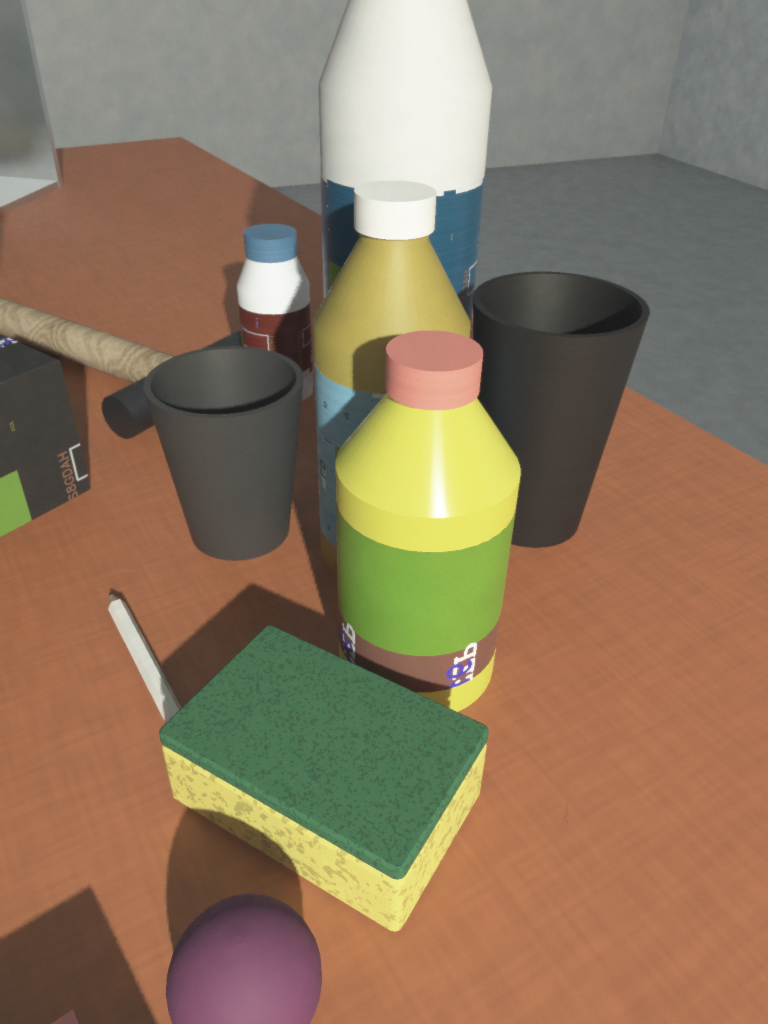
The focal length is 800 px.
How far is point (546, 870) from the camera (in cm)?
25.5
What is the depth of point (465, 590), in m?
0.268
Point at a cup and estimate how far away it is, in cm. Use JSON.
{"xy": [233, 450], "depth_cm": 33.2}
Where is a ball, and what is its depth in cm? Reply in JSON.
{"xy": [245, 965], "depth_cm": 19.3}
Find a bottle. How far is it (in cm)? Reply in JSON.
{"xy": [425, 524], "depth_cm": 24.9}
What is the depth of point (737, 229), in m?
3.338
